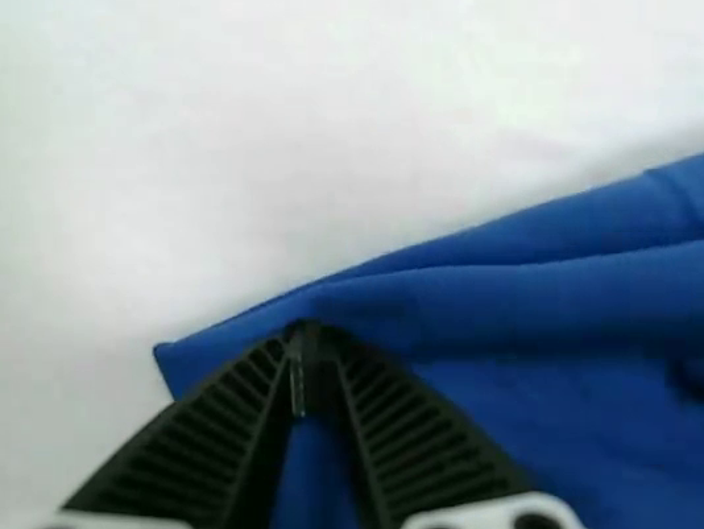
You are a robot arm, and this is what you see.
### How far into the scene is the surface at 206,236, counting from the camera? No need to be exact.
14 cm

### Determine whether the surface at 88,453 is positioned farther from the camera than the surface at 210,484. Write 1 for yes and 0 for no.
1

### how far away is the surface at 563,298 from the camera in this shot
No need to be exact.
13 cm

